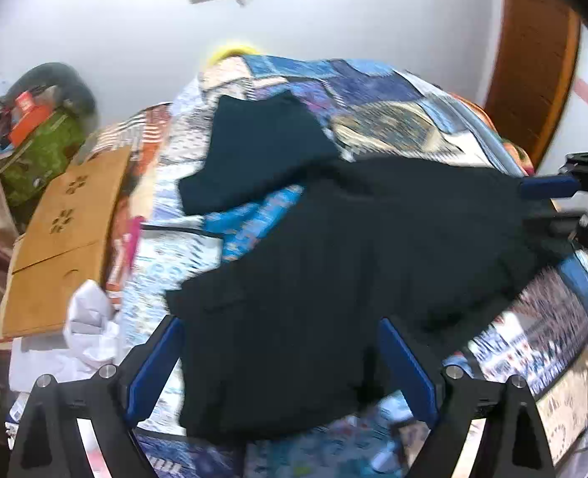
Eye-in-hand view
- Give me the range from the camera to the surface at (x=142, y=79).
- 1045 mm.
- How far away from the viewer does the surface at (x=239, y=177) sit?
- 381 mm.
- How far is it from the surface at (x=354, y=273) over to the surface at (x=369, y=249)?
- 27 mm.
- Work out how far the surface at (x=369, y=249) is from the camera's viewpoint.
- 213 mm.
